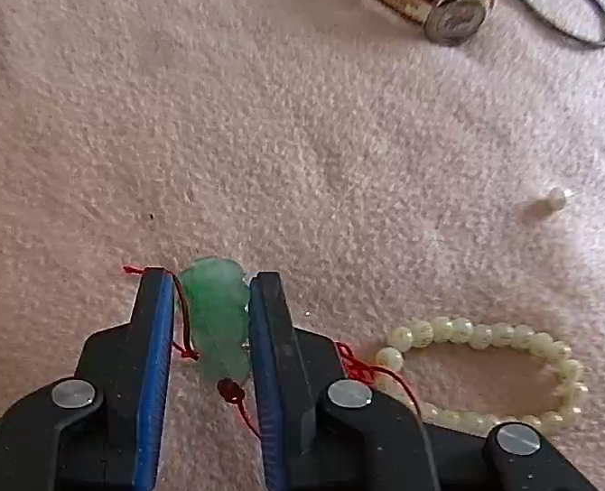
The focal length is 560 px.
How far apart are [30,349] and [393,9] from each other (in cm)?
19.2

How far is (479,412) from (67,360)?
116 millimetres

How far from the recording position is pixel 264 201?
169 mm

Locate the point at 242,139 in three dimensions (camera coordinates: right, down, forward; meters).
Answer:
(-0.019, -0.034, 0.177)

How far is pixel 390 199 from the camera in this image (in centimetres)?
18.0

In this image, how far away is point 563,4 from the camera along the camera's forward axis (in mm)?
265

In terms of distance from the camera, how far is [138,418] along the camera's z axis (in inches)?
3.06

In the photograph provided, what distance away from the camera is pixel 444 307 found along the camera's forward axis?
6.58 inches

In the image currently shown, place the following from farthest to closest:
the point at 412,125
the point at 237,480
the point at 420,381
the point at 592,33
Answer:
the point at 592,33
the point at 412,125
the point at 420,381
the point at 237,480

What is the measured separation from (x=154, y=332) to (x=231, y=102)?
0.356 feet

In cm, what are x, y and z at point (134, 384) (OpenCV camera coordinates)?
(-2.5, 2.2, 8.3)

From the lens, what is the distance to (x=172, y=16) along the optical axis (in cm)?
19.7

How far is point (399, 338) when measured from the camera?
0.155 m

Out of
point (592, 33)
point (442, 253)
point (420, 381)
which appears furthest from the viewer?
point (592, 33)

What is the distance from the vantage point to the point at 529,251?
0.601ft

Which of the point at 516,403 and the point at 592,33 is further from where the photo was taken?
the point at 592,33

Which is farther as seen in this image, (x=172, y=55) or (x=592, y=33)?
(x=592, y=33)

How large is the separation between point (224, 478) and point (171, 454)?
0.015 m

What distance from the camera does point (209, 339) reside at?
0.397ft

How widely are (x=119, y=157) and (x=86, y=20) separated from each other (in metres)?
0.067

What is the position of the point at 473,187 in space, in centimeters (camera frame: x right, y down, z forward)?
(6.1, -1.9, 19.1)

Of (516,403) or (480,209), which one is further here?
(480,209)

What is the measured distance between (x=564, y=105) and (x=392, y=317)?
0.137 meters
